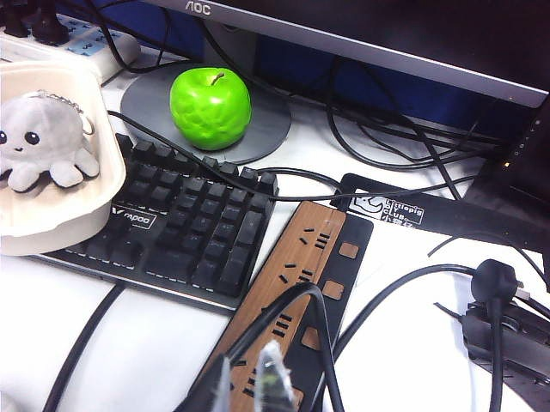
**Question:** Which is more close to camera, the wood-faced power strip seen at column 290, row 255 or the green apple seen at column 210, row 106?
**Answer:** The wood-faced power strip

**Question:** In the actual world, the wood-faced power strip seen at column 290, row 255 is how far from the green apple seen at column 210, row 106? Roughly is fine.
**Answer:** 158 millimetres

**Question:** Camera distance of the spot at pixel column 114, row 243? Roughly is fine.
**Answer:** 292 millimetres

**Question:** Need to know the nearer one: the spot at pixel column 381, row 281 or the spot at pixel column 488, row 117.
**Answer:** The spot at pixel column 381, row 281

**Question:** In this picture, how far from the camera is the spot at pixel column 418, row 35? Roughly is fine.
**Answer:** 325 millimetres

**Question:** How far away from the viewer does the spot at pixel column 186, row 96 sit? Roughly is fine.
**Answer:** 364 millimetres

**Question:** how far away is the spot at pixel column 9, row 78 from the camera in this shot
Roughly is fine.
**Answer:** 334 millimetres

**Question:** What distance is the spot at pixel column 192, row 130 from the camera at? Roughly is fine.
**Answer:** 376 millimetres

